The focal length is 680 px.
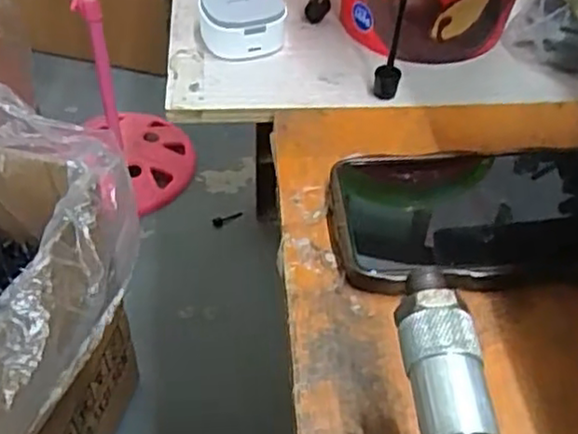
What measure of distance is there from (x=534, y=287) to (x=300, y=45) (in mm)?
221

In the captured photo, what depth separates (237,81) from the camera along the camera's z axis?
428mm

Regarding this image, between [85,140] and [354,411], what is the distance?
0.585 metres

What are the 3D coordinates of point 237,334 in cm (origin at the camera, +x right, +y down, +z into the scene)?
(-9.1, 20.4, 118.5)

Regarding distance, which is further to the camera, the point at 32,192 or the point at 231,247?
the point at 231,247

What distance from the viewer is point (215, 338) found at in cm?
118.9

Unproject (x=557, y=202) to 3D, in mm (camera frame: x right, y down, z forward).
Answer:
(192, -11, 516)

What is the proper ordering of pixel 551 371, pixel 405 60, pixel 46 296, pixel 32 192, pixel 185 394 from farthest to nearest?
pixel 185 394 → pixel 32 192 → pixel 46 296 → pixel 405 60 → pixel 551 371

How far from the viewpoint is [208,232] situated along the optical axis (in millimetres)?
1275

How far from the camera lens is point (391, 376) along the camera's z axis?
0.941ft

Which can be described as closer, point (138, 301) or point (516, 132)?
point (516, 132)

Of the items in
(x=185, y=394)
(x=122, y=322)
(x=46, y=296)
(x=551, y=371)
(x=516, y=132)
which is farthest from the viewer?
(x=185, y=394)

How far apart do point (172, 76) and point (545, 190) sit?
0.927ft

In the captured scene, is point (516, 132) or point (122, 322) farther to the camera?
point (122, 322)

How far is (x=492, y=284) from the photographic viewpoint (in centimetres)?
31.8

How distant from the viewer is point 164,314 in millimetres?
1160

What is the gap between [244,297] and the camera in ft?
3.970

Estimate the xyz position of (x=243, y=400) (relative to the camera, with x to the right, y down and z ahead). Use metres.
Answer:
(-0.079, 0.316, 1.172)

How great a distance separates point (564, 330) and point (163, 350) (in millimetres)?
937

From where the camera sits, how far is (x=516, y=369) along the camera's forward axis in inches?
11.70

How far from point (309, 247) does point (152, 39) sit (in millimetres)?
1201

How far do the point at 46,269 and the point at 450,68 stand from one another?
1.320 ft

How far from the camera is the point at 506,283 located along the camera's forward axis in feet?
1.050
